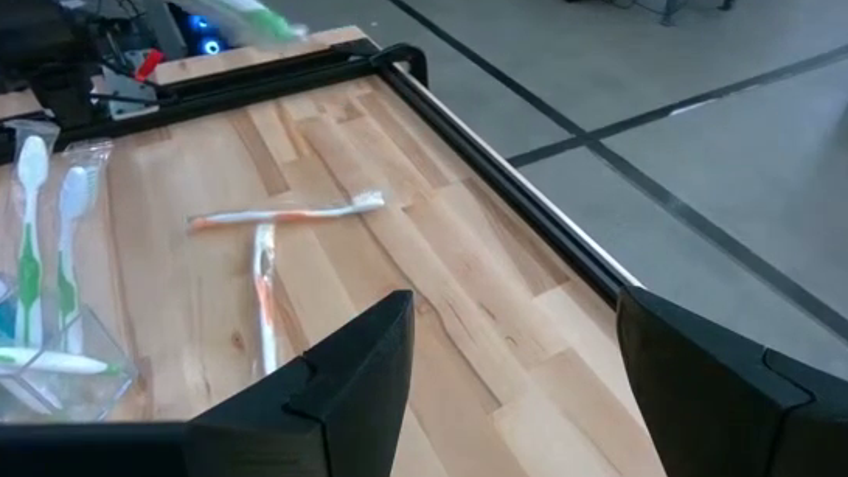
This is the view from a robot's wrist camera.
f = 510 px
How long is a straight line from the fingertips to the toothbrush at x=33, y=162?
About 355 mm.
